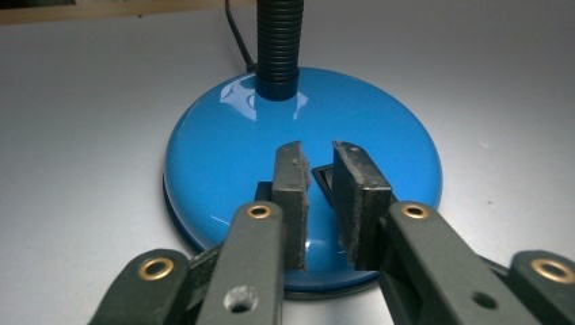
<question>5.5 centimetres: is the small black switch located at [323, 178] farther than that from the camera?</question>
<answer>yep</answer>
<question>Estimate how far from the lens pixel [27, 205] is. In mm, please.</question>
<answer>Seen from the camera, pixel [27, 205] lies at a depth of 139 millimetres.</answer>
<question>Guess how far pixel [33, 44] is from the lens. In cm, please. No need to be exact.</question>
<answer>Pixel [33, 44] is at a depth of 24 centimetres.</answer>
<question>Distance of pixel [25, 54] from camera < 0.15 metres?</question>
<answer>nope</answer>
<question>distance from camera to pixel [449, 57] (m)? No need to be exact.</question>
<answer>The distance between the lens and pixel [449, 57] is 0.26 metres.</answer>
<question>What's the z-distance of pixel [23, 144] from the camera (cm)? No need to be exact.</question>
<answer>From the viewpoint of this photo, pixel [23, 144] is 17 centimetres away.</answer>
